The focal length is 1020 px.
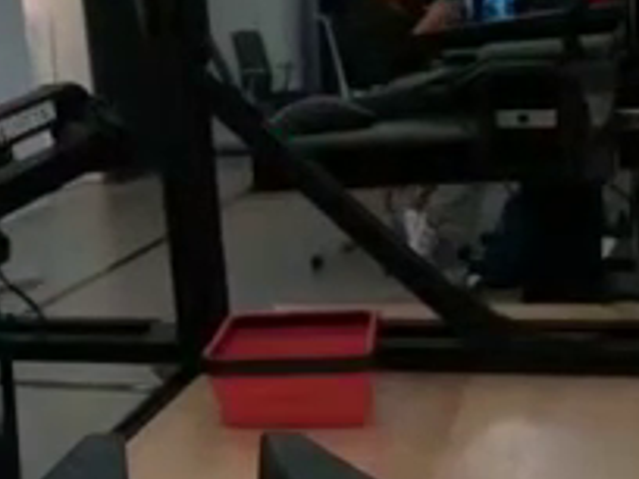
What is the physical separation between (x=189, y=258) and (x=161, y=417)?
14.3 centimetres

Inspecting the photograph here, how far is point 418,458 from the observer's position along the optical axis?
0.622 metres

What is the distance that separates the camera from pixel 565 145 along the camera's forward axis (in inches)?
23.42

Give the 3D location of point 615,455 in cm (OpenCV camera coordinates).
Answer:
(16.2, 12.3, 61.8)

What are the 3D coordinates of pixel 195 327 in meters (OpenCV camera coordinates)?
(-0.099, 0.069, 0.811)

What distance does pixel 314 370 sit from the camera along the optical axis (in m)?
0.671

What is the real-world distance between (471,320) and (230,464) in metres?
0.237

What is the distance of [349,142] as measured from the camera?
1.163 meters

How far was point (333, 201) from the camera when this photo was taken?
76.8cm

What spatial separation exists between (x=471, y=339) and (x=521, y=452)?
0.521 ft

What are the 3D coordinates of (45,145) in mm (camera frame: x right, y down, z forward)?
(-260, -91, 952)

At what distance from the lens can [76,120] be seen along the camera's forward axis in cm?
98.8

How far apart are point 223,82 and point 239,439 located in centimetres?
27.4

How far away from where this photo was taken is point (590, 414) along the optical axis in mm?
678

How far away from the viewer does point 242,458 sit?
629 millimetres

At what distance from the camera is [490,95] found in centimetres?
62.0

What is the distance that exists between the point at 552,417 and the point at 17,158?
521mm
